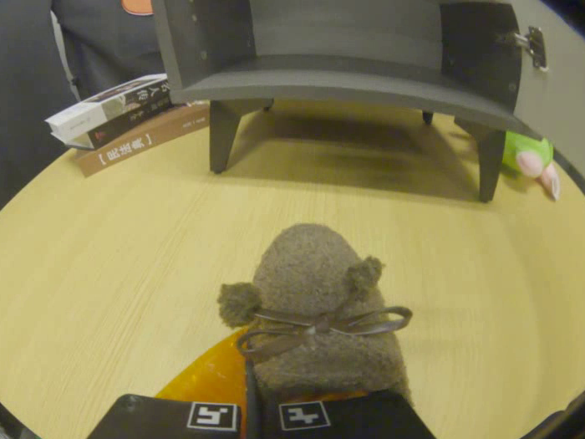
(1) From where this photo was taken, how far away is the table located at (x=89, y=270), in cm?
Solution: 19.8 centimetres
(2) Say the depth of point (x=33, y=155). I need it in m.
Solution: 0.535 metres
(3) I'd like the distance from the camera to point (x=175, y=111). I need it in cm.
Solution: 42.1 centimetres
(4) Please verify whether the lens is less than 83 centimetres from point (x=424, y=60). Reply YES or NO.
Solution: YES
